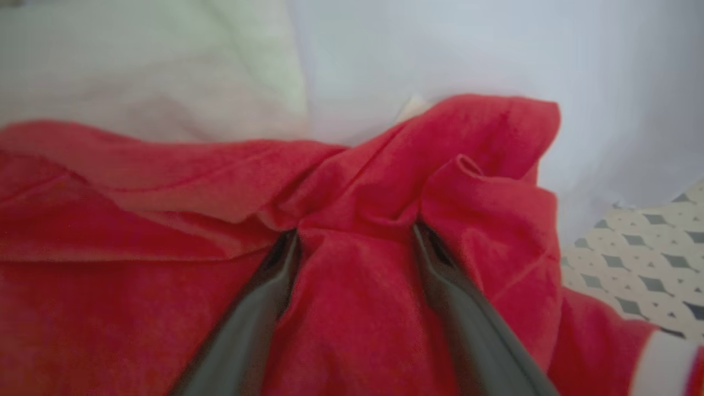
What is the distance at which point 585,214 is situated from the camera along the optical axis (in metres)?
0.233

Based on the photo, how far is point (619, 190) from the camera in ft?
0.755

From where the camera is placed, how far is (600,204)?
23.3cm

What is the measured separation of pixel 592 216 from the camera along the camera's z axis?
0.783 feet

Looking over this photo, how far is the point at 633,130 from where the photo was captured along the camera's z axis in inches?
7.74

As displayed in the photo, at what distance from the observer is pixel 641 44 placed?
16.5 centimetres
